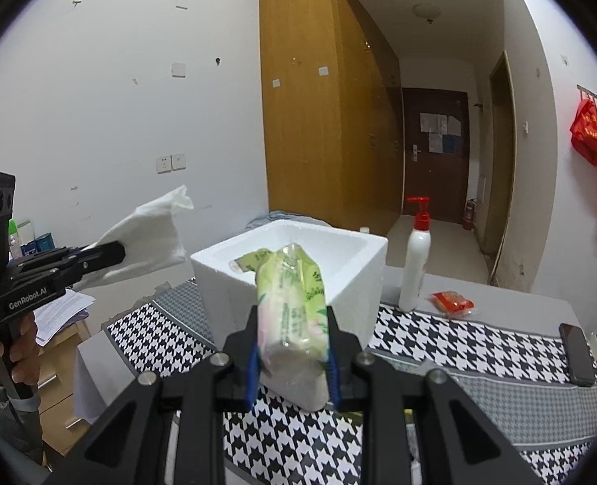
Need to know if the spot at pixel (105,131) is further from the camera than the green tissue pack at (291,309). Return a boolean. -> True
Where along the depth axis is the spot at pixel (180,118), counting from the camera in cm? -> About 105.8 cm from the camera.
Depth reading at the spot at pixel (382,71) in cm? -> It's roughly 199.9 cm from the lens.
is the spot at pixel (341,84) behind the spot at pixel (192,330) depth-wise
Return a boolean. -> True
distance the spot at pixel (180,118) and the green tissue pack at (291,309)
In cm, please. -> They're about 132.7 cm apart.
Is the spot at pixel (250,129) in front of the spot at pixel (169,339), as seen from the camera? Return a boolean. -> False
